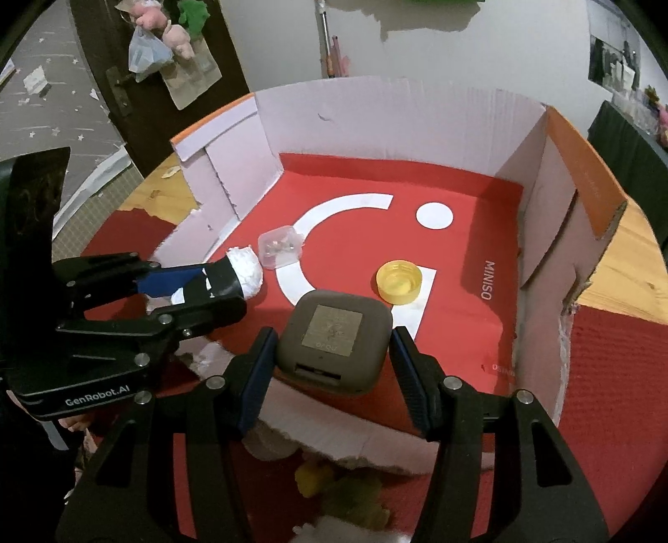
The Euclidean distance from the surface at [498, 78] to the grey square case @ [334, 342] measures 138.2 centimetres.
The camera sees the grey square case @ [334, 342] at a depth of 10.6 centimetres.
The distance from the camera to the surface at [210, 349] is 14.9 centimetres.
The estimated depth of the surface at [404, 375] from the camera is 9.2 centimetres.
